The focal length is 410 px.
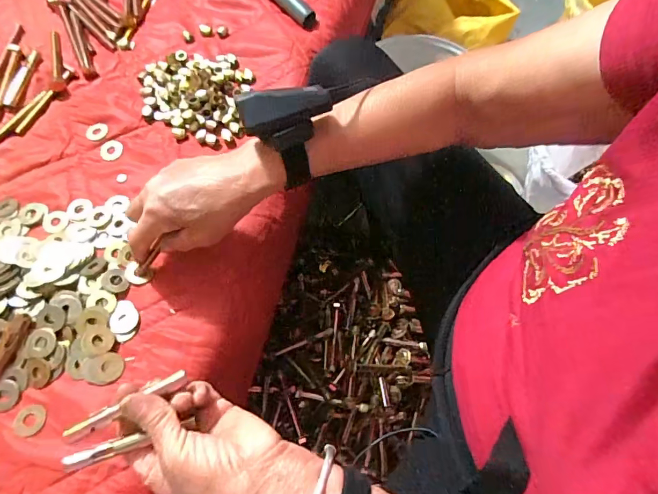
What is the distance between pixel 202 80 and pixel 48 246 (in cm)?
24.5

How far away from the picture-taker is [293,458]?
11.33 inches

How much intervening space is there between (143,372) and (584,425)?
33.4 centimetres

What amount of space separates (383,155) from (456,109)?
0.239 ft

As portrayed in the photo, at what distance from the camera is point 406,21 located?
3.421ft

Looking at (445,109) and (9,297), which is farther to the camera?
(9,297)

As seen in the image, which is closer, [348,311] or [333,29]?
[333,29]

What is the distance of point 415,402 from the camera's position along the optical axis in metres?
0.629

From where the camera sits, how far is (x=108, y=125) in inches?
18.46

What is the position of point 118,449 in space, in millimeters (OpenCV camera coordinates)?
(-146, 141, 296)

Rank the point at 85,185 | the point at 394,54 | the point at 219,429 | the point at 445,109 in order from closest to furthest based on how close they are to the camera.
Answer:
the point at 219,429, the point at 445,109, the point at 85,185, the point at 394,54

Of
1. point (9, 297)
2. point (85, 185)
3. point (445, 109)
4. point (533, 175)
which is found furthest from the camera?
point (533, 175)

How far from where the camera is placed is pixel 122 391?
300 millimetres

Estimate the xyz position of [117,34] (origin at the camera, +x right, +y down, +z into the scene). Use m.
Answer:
(-0.274, -0.277, 0.532)

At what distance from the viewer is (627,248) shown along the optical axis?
231mm

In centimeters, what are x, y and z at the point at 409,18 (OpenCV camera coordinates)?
(20.9, -59.0, 103.6)

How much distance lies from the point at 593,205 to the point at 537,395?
130mm

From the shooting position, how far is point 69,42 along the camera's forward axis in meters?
0.523

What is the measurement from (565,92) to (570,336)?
0.175 m

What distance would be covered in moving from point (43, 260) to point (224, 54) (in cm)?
32.0

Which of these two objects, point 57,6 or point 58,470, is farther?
point 57,6

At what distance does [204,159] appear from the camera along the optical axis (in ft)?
1.165

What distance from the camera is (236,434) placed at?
0.977ft
